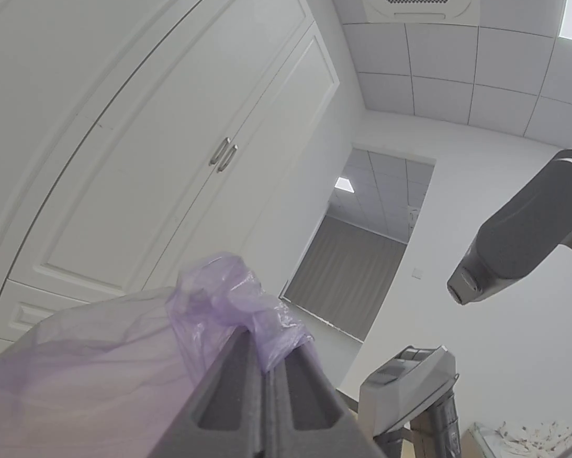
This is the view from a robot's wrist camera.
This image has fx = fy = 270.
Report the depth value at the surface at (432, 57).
188.7 centimetres
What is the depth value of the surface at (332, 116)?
243.5 centimetres
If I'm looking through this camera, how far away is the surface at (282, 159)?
114.5 centimetres
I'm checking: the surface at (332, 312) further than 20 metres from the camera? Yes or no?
no
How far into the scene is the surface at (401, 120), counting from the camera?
281.0 centimetres
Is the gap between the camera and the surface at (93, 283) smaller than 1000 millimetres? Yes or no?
yes
